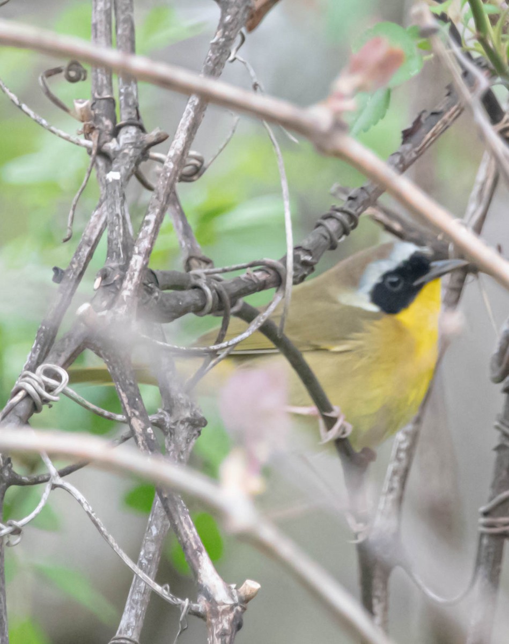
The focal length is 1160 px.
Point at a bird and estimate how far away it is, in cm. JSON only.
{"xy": [358, 337], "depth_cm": 31.8}
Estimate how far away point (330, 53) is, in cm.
42.2
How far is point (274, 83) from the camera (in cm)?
41.9
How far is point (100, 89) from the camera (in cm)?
21.9
